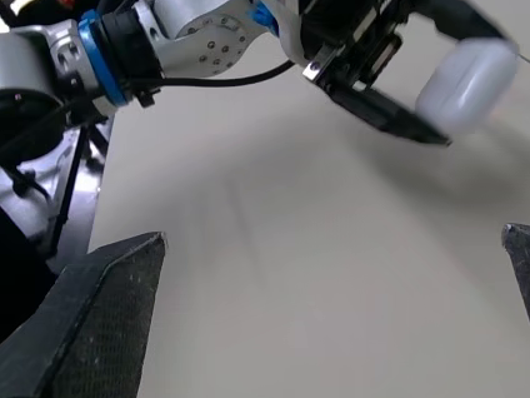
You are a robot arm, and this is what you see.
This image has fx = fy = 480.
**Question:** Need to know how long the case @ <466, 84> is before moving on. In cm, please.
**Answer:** 5.3

